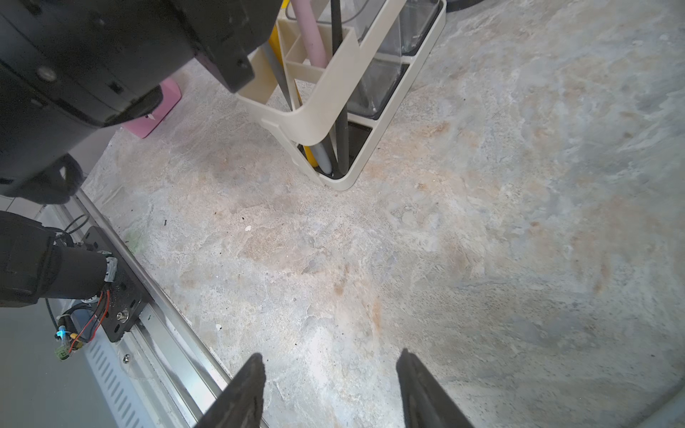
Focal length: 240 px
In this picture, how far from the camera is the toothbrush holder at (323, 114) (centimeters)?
17.8 centimeters.
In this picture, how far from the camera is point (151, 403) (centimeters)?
27.9 centimeters.
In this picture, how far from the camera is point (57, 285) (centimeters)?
30.4 centimeters.
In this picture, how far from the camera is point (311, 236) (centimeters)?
26.8 centimeters.
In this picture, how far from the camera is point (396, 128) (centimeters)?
26.5 centimeters.
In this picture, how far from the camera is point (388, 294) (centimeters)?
22.3 centimeters.
